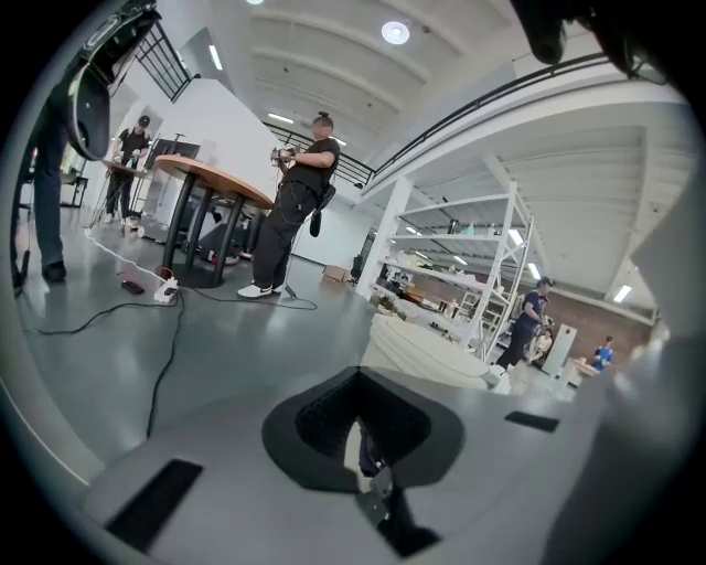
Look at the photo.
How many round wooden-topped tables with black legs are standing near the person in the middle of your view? There is one round table there.
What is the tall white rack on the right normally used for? Storing things on shelves
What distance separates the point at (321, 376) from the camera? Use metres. Around 0.7 metres
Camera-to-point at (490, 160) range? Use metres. Around 1.5 metres
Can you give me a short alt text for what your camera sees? Fisheye view of a bright, high-ceilinged workshop with several people standing around and white shelves on the right.
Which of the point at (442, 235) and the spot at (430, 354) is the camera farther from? The point at (442, 235)
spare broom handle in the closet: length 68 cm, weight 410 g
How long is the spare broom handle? 68 cm
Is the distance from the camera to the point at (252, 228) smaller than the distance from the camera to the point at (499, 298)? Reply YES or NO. NO
